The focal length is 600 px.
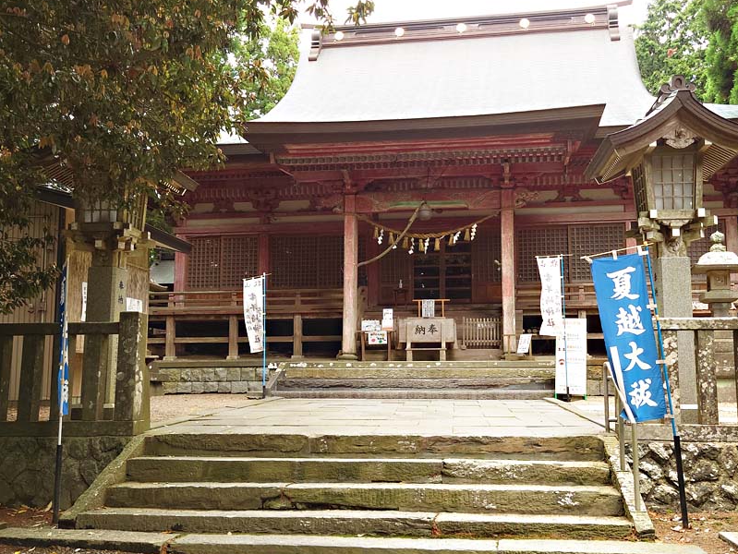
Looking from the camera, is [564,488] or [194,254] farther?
[194,254]

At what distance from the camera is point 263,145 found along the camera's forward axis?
1220 centimetres

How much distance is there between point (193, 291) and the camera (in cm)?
1374

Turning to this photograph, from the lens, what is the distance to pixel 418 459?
15.3 ft

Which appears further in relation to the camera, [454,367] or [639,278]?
[454,367]

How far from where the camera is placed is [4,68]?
4609 millimetres

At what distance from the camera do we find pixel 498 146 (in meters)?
11.7

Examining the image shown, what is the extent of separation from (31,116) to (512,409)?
19.3ft

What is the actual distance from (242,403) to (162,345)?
21.5 feet

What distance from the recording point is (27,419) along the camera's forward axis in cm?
532

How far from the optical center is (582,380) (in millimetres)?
8756

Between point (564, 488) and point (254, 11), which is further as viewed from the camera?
point (254, 11)

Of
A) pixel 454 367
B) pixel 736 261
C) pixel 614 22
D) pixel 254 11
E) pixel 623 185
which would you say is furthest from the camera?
pixel 614 22

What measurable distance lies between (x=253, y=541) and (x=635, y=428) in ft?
9.12

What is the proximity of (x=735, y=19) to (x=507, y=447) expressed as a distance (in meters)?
15.1

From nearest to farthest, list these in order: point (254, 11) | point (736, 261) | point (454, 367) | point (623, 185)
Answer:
point (254, 11)
point (736, 261)
point (454, 367)
point (623, 185)

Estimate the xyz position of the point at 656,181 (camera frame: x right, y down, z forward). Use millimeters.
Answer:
(2913, -965, 5963)

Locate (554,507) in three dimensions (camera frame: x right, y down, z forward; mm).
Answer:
(1297, 1608, 4069)

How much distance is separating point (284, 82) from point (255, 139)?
42.7ft

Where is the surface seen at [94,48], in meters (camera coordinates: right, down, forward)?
(-1.99, -1.67, 4.59)

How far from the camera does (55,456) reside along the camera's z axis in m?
5.04

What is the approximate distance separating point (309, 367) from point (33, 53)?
25.2 ft

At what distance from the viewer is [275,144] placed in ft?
40.0
